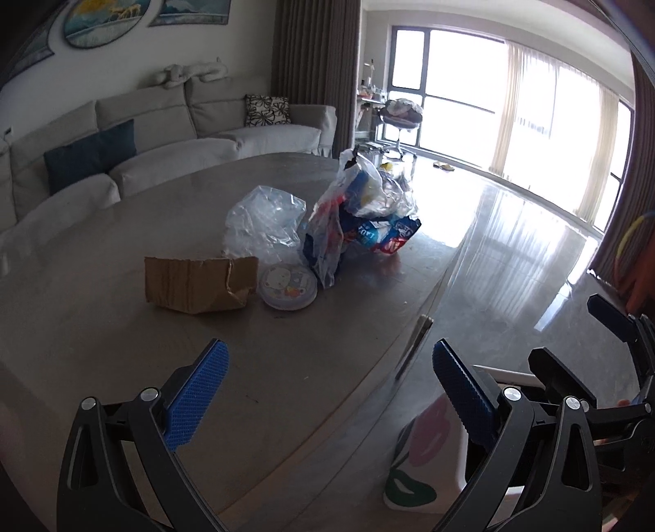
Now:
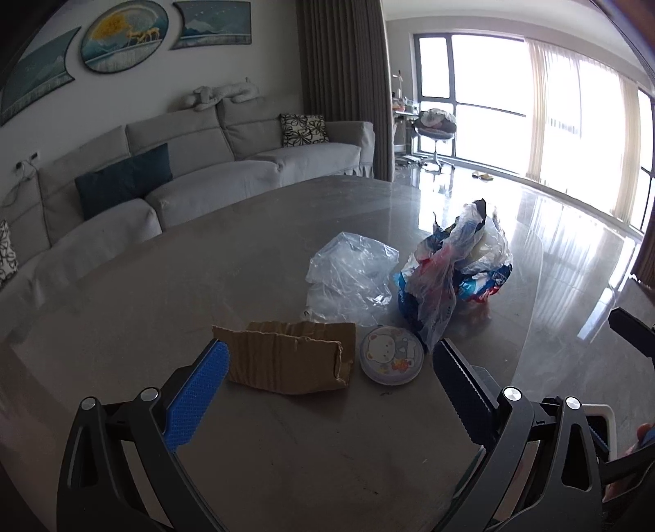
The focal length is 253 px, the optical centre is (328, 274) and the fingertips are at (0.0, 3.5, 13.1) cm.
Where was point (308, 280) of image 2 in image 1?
[226, 225]
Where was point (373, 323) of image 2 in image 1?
[276, 260]
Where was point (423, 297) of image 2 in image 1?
[317, 235]
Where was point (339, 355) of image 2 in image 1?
[229, 269]
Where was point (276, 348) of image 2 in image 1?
[189, 272]
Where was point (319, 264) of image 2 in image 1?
[236, 211]
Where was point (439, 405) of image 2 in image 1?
[327, 331]
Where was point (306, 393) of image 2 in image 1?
[209, 310]
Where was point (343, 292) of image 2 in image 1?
[252, 232]
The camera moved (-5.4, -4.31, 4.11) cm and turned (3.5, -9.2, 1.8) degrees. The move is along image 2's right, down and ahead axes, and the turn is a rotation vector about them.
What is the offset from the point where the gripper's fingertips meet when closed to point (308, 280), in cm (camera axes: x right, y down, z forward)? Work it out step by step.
Same point in image 1: (226, 225)
Lens distortion: too large to triangulate
Depth ≈ 24.7 cm
Right of the camera = (x − centre x) × depth ÷ focal length = (308 − 328) × 24.7 ÷ 253 = -2.0 cm
Down from the camera = (y − centre y) × depth ÷ focal length = (280 − 274) × 24.7 ÷ 253 = 0.6 cm
Offset = (right, down, depth) − fingertips = (-2.0, 0.6, 24.7) − (0.0, 3.5, 13.1) = (-2.0, -2.9, 11.6) cm
If I closed now, would that point be between the fingertips? no
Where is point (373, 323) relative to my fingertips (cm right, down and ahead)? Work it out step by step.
Same point in image 1: (276, 260)
Lens distortion: small
Without the rotation = (276, 260) rotated by (-3.5, 9.2, -1.8) degrees = (317, 277)
Shift in x = 317 − 373 = -56 px
Pixels from centre = 317 − 328 = -11 px
Depth = (focal length × move right − pixels from centre × move ahead) ÷ shift = (253 × (-5.4) − (-11) × 4.11) ÷ (-56) = (-1366.2 − (-45.21)) ÷ (-56) = -1320.99 ÷ (-56) = 23.6 cm
Right of the camera ≈ 4.3 cm
Down from the camera ≈ 4.7 cm
Offset = (right, down, depth) − fingertips = (4.3, 4.7, 23.6) − (0.0, 3.5, 13.1) = (4.3, 1.2, 10.5) cm
If I closed now, would that point be between the fingertips? no
